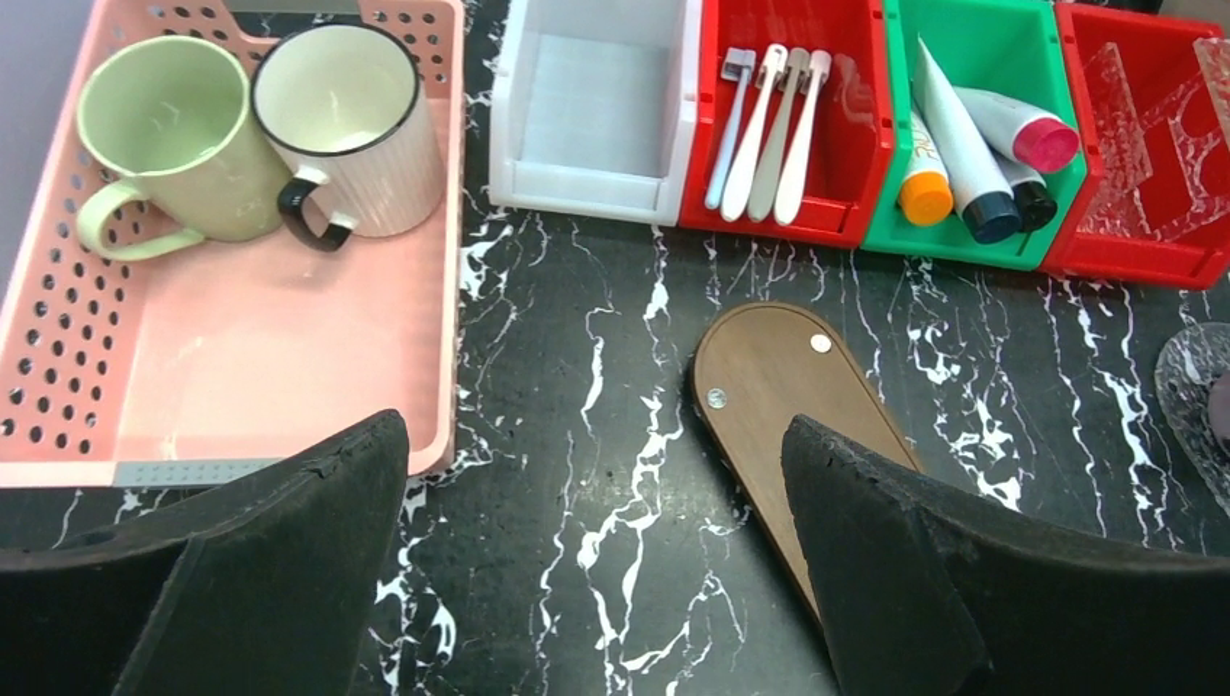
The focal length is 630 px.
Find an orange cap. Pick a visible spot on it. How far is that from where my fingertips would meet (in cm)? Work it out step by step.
Where the fingertips would meet: at (593, 428), depth ≈ 14.9 cm
Orange cap: at (924, 196), depth ≈ 37.0 cm
Forward = object depth - fingertip depth = 37.0 - 14.9 = 22.1 cm
Right of the fingertips ≈ 19.3 cm
Down from the fingertips ≈ -11.1 cm
Straight-line distance = sqrt(forward^2 + right^2 + down^2) = sqrt(22.1^2 + 19.3^2 + (-11.1)^2) = 31.4 cm
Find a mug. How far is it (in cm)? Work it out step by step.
Location: (340, 100)
Edges: (277, 150), (429, 111)
Apparent size = sqrt((429 - 277)^2 + (150 - 111)^2) = 157 px
True size ≈ 8.0 cm
Depth = focal length * true size / apparent size = 630 * 8.0 / 157 = 32.1 cm
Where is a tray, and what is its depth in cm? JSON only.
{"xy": [190, 361], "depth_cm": 36.9}
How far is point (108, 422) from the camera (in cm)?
34.6
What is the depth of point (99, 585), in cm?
5.8
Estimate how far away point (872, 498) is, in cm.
10.0
